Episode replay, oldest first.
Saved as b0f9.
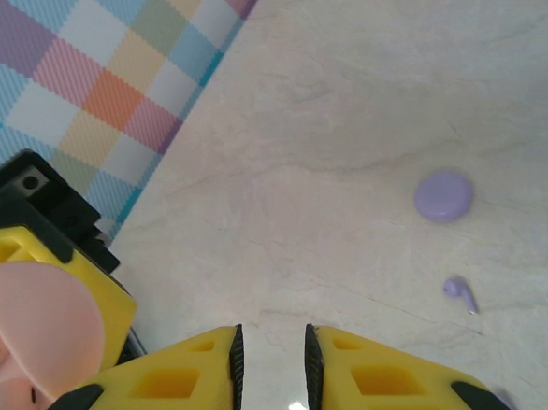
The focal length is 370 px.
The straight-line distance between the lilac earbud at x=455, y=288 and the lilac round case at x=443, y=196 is 8.3 centimeters.
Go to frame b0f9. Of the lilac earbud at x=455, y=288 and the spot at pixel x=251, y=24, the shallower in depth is the lilac earbud at x=455, y=288.
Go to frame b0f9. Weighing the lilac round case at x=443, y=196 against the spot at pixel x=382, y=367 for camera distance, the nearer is the spot at pixel x=382, y=367.
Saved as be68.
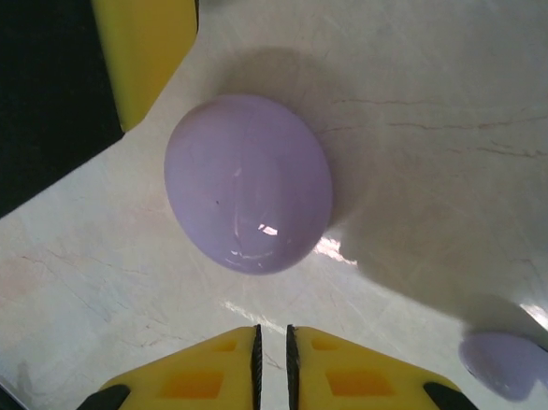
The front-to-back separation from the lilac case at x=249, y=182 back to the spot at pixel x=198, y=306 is 6.3 centimeters.
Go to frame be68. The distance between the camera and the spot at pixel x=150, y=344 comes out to 18.4 centimeters.
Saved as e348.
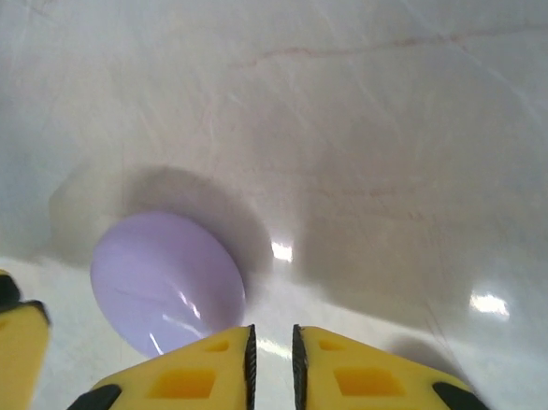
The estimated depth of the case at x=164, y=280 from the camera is 9.5 centimeters.
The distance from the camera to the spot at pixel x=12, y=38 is 10.9 centimeters.
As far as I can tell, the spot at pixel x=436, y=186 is 7.9 centimeters from the camera.
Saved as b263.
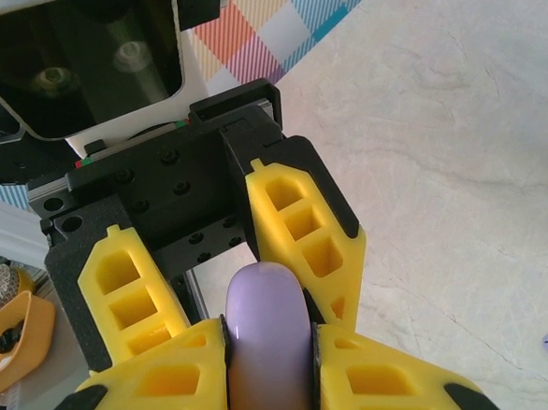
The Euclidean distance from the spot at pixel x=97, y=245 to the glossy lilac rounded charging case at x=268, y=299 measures 5.4 centimeters.
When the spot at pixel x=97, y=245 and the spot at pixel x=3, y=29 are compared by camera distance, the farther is the spot at pixel x=97, y=245.
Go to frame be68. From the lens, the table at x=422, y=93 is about 7.9 centimeters away.
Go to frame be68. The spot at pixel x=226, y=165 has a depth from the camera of 8.9 centimeters.
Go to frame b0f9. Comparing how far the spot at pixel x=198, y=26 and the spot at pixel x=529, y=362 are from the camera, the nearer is the spot at pixel x=529, y=362.
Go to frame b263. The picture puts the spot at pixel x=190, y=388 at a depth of 7.0 centimeters.
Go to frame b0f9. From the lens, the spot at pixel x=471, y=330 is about 30.3 centimeters away.
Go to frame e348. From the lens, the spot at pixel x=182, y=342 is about 10.0 centimeters away.
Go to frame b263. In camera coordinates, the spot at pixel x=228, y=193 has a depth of 14.8 centimeters.
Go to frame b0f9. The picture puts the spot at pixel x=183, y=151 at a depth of 69.7 centimeters.
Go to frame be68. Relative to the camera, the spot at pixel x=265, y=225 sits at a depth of 8.9 centimeters.
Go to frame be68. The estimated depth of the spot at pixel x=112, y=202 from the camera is 15.7 centimeters.
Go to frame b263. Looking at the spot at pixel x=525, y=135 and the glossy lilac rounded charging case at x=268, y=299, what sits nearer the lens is the glossy lilac rounded charging case at x=268, y=299.
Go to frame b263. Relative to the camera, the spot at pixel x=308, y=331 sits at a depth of 8.2 centimeters.
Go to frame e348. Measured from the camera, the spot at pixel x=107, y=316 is 11.1 centimeters away.
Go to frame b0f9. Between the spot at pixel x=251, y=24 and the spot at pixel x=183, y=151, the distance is 28.9 centimeters.
